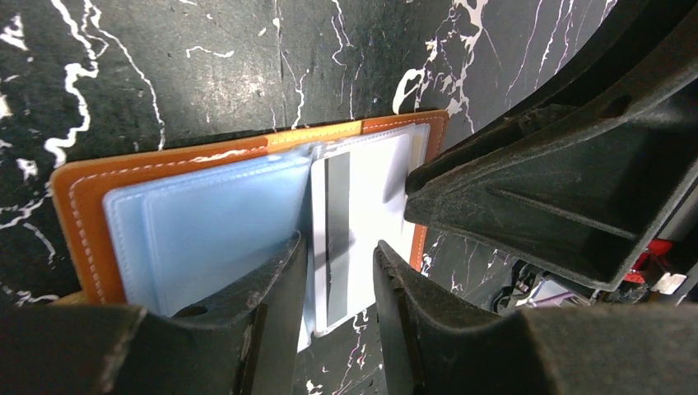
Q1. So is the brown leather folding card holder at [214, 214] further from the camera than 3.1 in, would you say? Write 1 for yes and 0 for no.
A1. 1

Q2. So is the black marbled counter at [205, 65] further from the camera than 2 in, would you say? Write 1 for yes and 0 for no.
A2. 1

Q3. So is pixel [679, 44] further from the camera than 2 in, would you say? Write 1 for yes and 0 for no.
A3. 1

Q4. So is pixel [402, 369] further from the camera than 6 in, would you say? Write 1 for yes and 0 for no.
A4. 0

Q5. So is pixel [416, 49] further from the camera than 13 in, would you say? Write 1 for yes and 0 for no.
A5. 0

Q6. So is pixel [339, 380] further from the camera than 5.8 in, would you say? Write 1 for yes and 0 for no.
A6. 1

